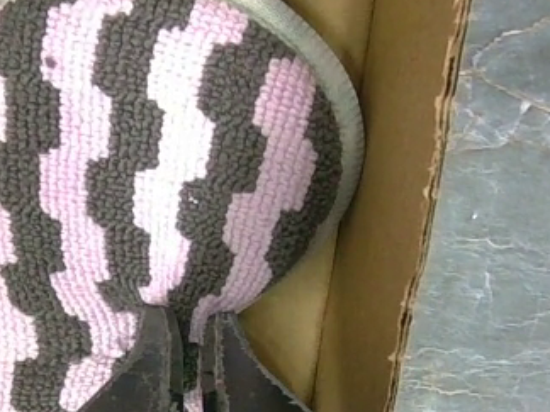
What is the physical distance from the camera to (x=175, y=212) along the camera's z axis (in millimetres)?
128

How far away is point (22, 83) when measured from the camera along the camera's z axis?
0.391ft

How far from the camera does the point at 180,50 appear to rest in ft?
0.391

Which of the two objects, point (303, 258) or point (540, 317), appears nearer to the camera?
point (303, 258)

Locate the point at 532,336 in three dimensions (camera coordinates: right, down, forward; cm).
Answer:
(6.1, 3.1, 16.2)

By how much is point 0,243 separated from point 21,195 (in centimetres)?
1.2

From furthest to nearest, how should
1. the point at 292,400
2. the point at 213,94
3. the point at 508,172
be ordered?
1. the point at 508,172
2. the point at 213,94
3. the point at 292,400

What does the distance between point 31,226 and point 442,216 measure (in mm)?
89

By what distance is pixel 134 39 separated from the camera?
11.8cm

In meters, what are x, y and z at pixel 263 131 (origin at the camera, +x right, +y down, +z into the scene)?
(-0.002, -0.014, 0.124)

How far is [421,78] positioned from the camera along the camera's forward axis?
0.107 m

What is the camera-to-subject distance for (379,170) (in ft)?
0.408

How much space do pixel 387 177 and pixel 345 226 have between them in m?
0.027

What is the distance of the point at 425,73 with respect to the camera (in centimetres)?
10.6

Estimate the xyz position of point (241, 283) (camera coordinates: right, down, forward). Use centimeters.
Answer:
(-0.7, 1.6, 13.5)

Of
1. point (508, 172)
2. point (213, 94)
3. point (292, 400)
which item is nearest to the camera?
point (292, 400)

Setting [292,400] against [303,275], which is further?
[303,275]

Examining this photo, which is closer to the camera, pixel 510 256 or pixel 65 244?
pixel 65 244

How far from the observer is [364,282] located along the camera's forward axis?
0.128 metres

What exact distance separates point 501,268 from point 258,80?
75mm

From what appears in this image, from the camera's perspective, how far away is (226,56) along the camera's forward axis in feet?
0.395
